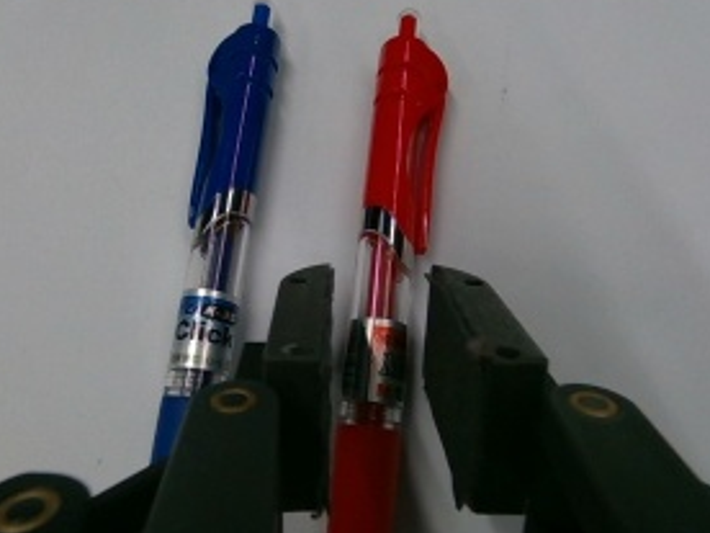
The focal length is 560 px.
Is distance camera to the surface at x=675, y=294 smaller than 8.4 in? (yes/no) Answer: yes
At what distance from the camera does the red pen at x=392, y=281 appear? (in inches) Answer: Around 4.4 in.
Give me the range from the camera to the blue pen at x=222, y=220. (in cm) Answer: About 11.4 cm.
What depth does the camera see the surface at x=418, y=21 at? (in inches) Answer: The depth is 5.6 in.
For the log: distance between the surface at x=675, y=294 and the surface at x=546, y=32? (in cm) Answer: Just about 7.0 cm.
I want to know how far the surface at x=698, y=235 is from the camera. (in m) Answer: Roughly 0.122 m.
